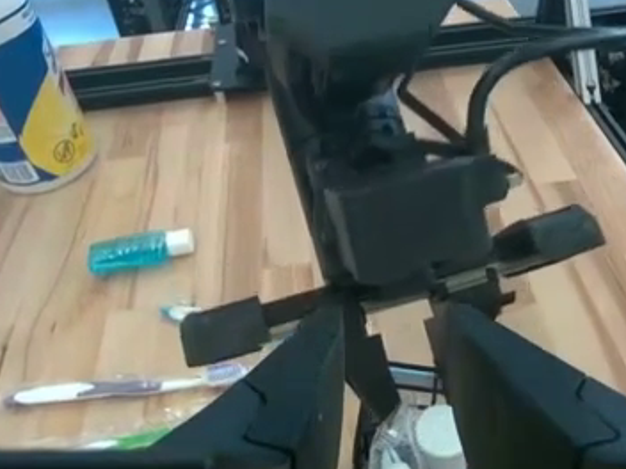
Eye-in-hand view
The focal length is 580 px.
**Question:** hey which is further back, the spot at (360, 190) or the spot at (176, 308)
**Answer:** the spot at (176, 308)

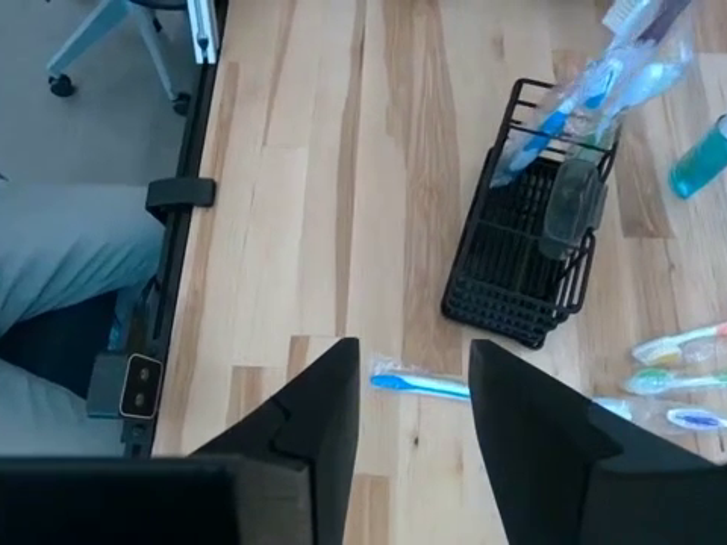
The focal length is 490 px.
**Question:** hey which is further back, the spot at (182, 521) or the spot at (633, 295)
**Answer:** the spot at (633, 295)

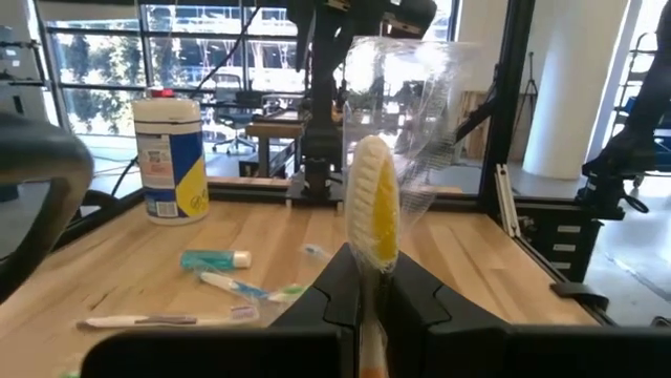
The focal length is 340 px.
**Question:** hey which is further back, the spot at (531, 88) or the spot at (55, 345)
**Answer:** the spot at (531, 88)

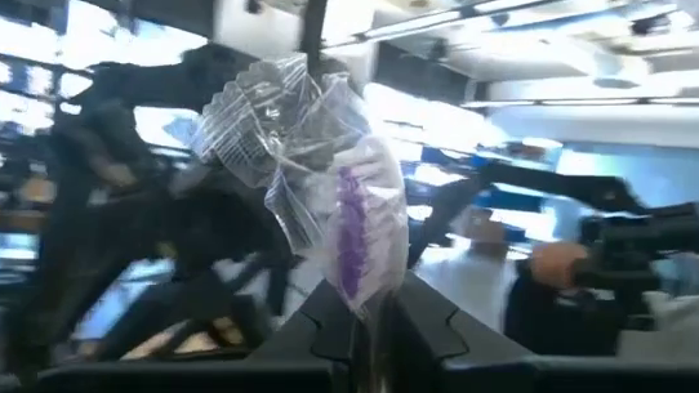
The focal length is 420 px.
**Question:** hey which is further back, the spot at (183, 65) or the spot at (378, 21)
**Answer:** the spot at (378, 21)

